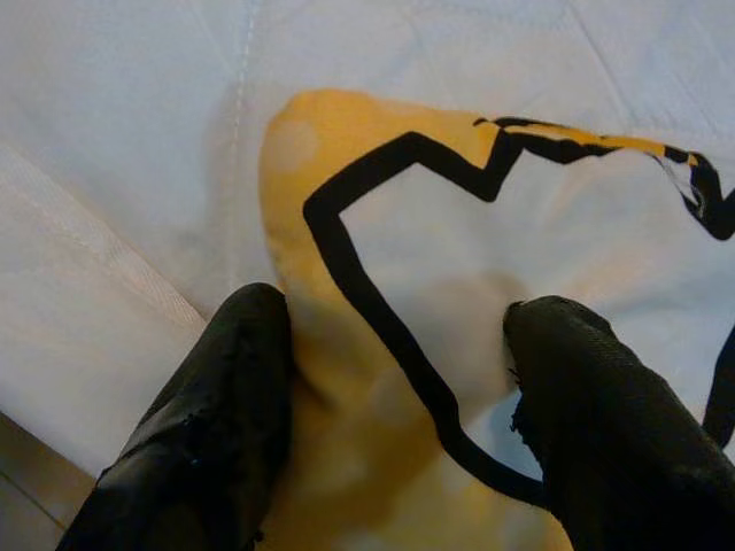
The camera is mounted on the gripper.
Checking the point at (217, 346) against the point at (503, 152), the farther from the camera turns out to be the point at (503, 152).
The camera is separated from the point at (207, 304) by 0.100 metres.
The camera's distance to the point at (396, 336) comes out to 0.090 metres.
